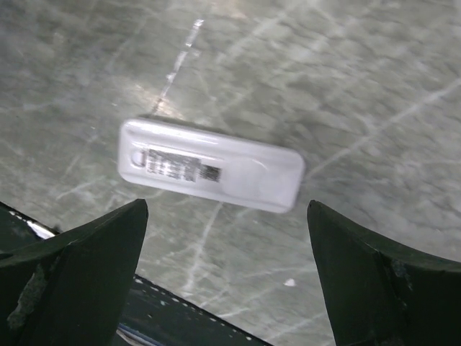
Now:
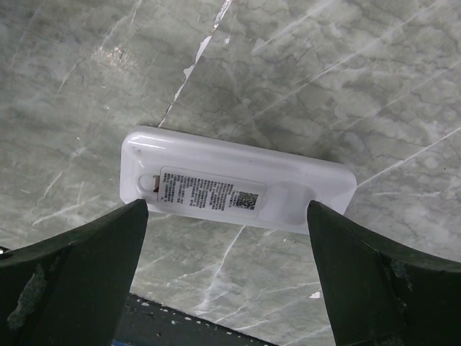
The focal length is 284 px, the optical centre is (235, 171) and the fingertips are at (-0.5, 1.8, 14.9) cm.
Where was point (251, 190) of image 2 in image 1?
[214, 165]
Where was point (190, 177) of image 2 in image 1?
[168, 153]
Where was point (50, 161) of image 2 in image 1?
[72, 145]
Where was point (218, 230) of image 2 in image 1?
[198, 210]
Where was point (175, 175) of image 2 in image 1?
[157, 151]
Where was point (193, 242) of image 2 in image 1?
[178, 220]
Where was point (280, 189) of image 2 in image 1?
[238, 166]
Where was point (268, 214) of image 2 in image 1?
[231, 188]
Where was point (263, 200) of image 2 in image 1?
[225, 174]
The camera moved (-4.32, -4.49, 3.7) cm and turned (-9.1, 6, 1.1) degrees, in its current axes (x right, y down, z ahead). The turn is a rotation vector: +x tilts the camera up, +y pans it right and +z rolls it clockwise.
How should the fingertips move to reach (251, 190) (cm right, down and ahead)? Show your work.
Same point in image 1: (214, 165)
Lens distortion: small
With the camera's turn undone = (214, 165) rotated by (9.1, -6, -1.1) degrees = (183, 120)
Parallax in y = 120 − 190 = -70 px
Pixels from centre = 120 − 171 = -51 px
Depth = (focal length × move down − pixels from centre × move ahead) / parallax = (284 × (-4.49) − (-51) × 3.7) / (-70) = (-1275.16 − (-188.7)) / (-70) = -1086.46 / (-70) = 15.5 cm
Right of the camera = (x − centre x) × depth / focal length = (251 − 235) × 15.5 / 284 = 0.9 cm
Down from the camera = (y − centre y) × depth / focal length = (190 − 171) × 15.5 / 284 = 1.0 cm
From the fingertips = (right, down, depth) − fingertips = (0.9, 1.0, 15.5) − (-0.5, 1.8, 14.9) = (1.4, -0.8, 0.6) cm
Would the fingertips close on that exact spot? maybe
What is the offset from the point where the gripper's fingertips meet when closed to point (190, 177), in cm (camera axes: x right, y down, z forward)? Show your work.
Same point in image 1: (168, 153)
Lens distortion: small
With the camera's turn undone = (168, 153) rotated by (9.1, -6, -1.1) degrees = (133, 107)
Parallax in y = 107 − 177 = -70 px
Pixels from centre = 107 − 171 = -64 px
Depth = (focal length × move down − pixels from centre × move ahead) / parallax = (284 × (-4.49) − (-64) × 3.7) / (-70) = (-1275.16 − (-236.8)) / (-70) = -1038.36 / (-70) = 14.8 cm
Right of the camera = (x − centre x) × depth / focal length = (190 − 235) × 14.8 / 284 = -2.3 cm
Down from the camera = (y − centre y) × depth / focal length = (177 − 171) × 14.8 / 284 = 0.3 cm
From the fingertips = (right, down, depth) − fingertips = (-2.3, 0.3, 14.8) − (-0.5, 1.8, 14.9) = (-1.8, -1.5, -0.1) cm
Would the fingertips close on that exact spot? maybe
